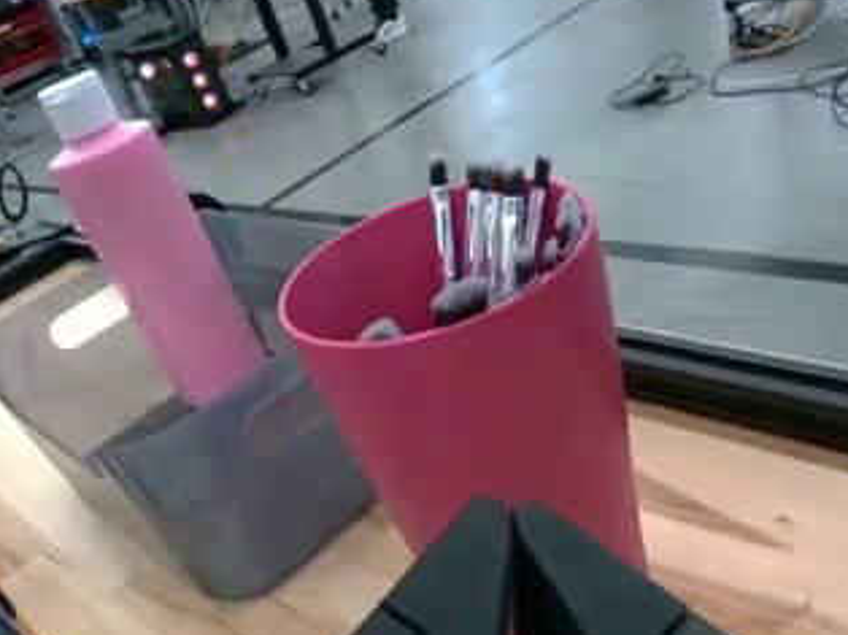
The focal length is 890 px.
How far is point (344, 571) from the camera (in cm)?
32.3
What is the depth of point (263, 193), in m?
3.457
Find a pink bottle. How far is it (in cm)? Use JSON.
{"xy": [147, 236], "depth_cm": 39.6}
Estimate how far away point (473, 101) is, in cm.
358.1
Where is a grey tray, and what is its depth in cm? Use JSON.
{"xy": [198, 479], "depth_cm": 29.2}
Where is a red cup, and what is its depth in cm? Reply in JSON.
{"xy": [482, 382], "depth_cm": 18.4}
